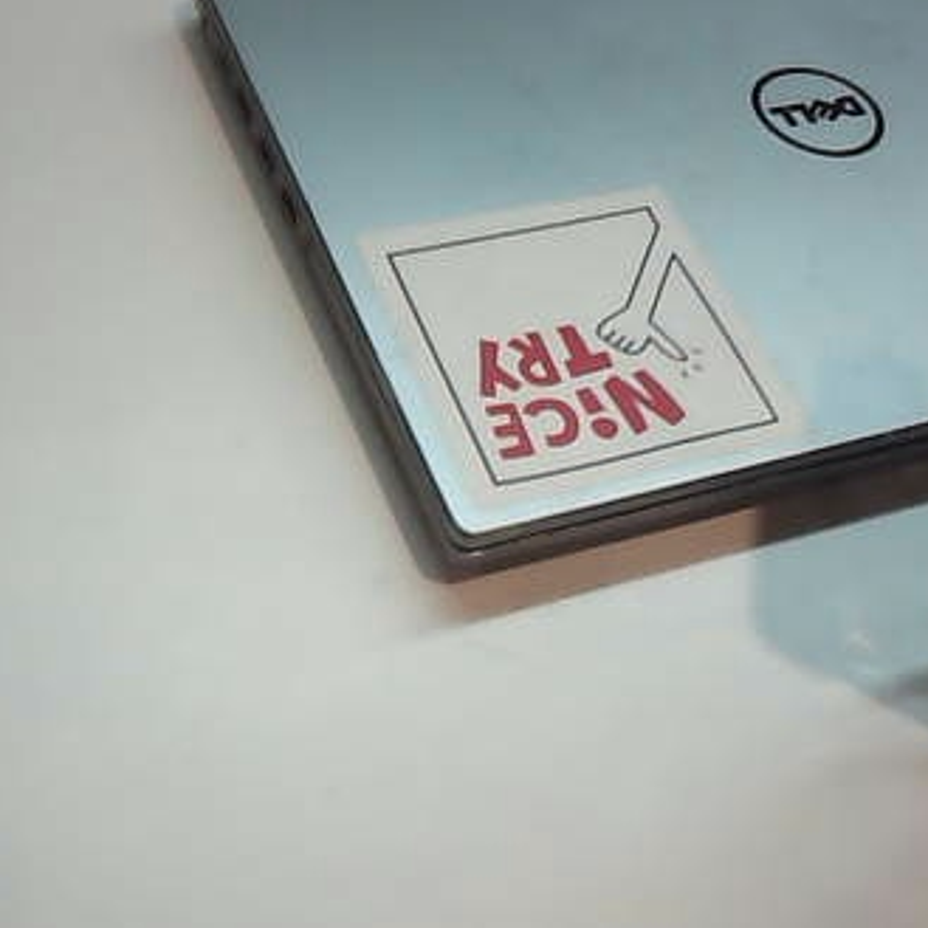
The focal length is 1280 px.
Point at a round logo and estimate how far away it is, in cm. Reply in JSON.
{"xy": [808, 108], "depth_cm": 38.3}
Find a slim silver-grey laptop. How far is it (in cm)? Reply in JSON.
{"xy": [700, 201], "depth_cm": 35.6}
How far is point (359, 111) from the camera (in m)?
0.359
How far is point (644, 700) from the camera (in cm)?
29.1
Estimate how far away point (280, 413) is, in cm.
32.4
